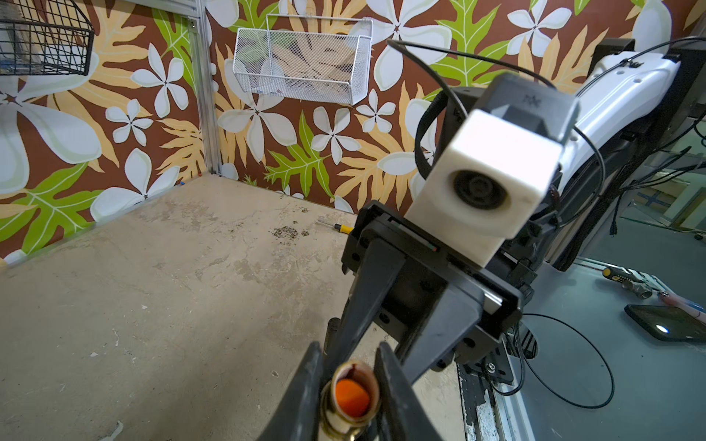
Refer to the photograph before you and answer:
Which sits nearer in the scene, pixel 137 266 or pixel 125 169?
pixel 137 266

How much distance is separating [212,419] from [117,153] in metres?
0.56

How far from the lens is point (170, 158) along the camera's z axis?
669 mm

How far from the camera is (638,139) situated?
1.001ft

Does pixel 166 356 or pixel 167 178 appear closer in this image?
pixel 166 356

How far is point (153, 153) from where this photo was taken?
24.38 inches

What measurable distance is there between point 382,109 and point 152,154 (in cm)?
58.5

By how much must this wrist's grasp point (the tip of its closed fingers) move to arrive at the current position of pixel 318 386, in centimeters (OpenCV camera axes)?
(-1.0, 0.0, -1.7)

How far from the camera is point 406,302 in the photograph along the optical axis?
15.5cm

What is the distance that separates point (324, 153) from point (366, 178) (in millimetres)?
139

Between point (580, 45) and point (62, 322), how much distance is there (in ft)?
3.13

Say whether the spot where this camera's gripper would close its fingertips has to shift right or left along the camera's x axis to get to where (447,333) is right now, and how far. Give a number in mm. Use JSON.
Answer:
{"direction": "right", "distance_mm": 44}

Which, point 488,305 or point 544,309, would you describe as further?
point 544,309

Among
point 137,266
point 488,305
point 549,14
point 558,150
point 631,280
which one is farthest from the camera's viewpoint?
point 631,280

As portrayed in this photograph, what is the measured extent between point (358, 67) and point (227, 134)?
486 millimetres

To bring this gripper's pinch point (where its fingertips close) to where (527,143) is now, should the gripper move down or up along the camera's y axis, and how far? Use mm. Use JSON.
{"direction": "up", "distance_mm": 72}

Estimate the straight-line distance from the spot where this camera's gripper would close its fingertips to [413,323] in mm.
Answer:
74

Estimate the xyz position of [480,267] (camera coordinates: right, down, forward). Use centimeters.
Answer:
(7.3, 2.7, 13.9)

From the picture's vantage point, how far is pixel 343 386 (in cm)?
8.0

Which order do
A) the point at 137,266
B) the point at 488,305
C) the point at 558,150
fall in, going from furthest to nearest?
the point at 137,266, the point at 488,305, the point at 558,150

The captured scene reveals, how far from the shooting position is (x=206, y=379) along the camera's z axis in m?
0.31

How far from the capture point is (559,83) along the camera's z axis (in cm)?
50.6

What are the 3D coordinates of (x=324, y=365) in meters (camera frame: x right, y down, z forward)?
(-0.011, 0.059, 0.104)

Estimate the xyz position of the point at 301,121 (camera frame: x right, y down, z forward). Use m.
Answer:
(-0.136, -0.248, 0.688)

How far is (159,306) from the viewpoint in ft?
1.24

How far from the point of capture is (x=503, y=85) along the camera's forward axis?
8.5 centimetres

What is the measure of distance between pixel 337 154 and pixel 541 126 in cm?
64.8
